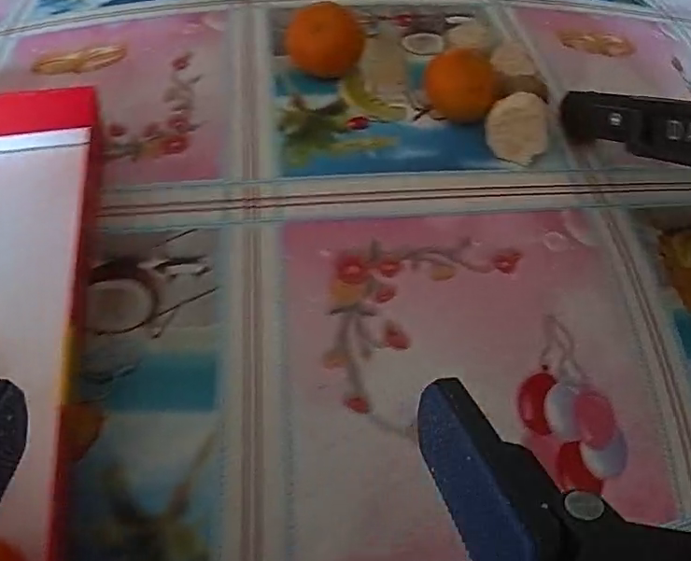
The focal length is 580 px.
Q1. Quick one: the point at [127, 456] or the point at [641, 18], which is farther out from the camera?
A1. The point at [641, 18].

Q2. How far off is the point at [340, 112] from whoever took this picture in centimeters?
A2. Approx. 24.4 centimetres.

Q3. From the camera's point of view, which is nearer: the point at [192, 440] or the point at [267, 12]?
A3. The point at [192, 440].

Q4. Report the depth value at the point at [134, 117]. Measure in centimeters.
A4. Approx. 23.7 centimetres.

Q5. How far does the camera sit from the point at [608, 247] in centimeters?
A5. Approx. 21.3 centimetres.

